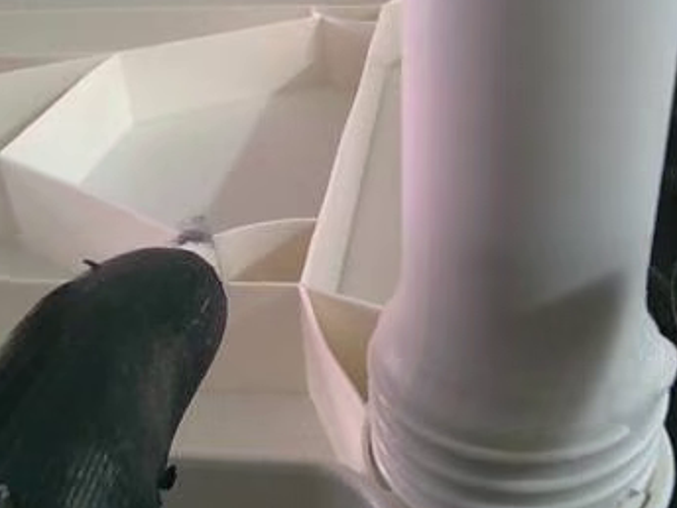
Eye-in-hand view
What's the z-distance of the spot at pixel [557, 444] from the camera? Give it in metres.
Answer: ~0.103 m
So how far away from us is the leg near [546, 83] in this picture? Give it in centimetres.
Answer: ~8.1 cm
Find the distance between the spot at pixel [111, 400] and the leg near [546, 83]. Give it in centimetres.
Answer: ~5.2 cm
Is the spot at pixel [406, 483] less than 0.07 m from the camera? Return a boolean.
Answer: false
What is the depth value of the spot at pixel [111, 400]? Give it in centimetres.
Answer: ~7.2 cm
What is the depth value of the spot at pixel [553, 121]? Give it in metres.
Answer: ~0.083 m
